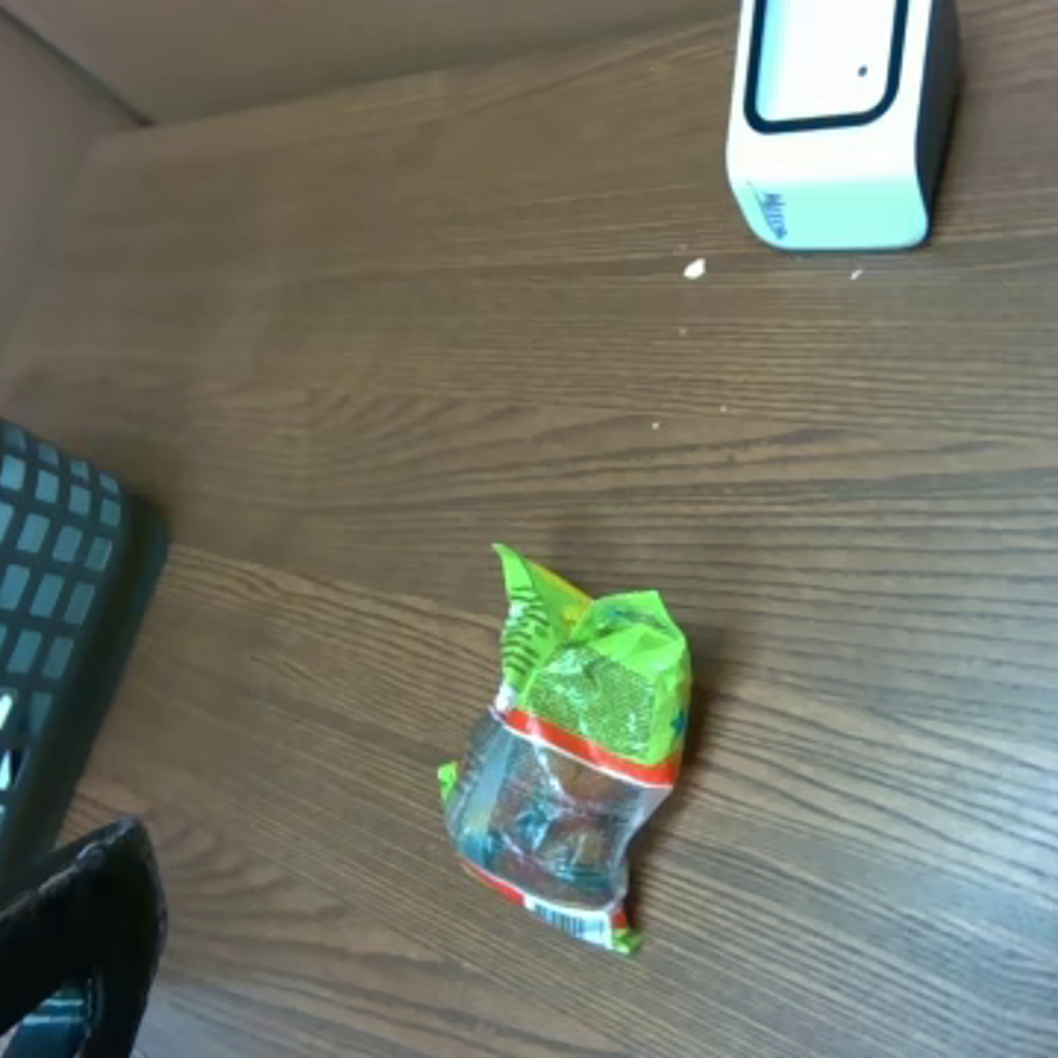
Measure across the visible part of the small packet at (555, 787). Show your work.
Real span ≈ 13.7 cm
Edges: (525, 907), (605, 597)
Span in the image = √((605 − 525)² + (907 − 597)²) = 320 px
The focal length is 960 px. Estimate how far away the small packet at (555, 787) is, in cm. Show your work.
Depth = focal length × real span / span in the image = 960 × 13.7 / 320 = 41.1 cm
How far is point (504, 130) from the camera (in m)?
0.628
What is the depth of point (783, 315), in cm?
47.3
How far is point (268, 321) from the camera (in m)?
0.697
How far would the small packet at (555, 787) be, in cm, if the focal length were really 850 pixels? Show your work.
Depth = focal length × real span / span in the image = 850 × 13.7 / 320 = 36.4 cm
